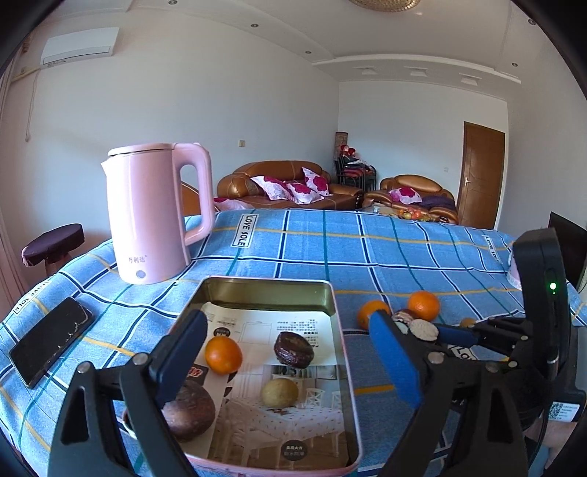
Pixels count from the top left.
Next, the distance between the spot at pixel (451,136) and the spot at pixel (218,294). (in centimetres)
Around 452.0 centimetres.
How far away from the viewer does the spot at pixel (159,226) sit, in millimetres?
Around 301 millimetres.
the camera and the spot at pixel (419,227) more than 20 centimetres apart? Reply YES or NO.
YES.
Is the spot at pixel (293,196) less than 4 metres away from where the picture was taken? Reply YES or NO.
YES.
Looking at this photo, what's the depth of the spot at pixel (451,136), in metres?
Around 2.837 metres.
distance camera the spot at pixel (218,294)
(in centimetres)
Around 26.8 centimetres.
